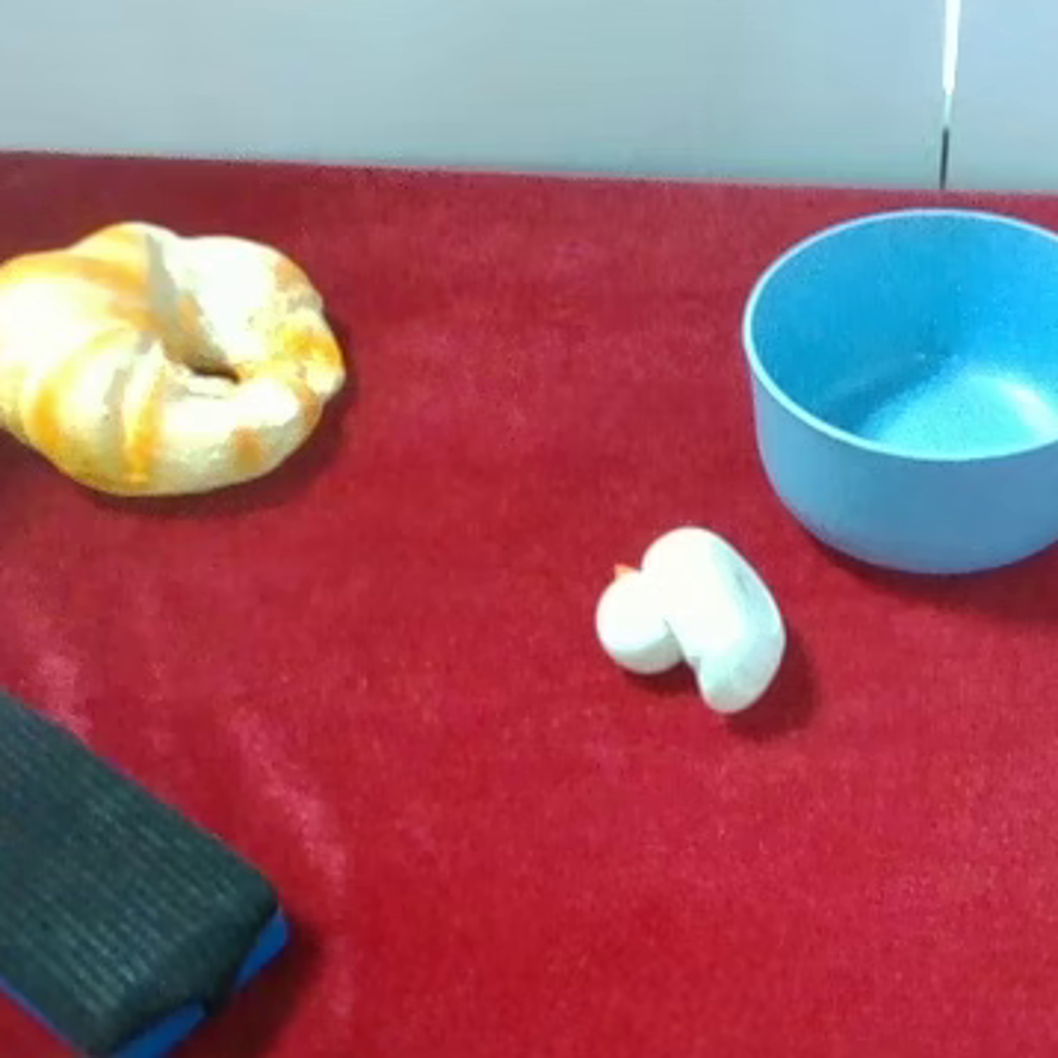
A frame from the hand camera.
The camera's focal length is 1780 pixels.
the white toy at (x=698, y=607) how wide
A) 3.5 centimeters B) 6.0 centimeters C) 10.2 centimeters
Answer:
A) 3.5 centimeters
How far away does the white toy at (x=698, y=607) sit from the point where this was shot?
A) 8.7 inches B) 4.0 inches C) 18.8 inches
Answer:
C) 18.8 inches
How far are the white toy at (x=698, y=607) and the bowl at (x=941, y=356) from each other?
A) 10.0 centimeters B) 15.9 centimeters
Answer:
B) 15.9 centimeters
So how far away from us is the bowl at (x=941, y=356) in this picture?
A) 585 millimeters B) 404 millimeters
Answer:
A) 585 millimeters
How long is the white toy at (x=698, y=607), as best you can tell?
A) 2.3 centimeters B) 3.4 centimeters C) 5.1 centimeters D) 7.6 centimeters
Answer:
C) 5.1 centimeters
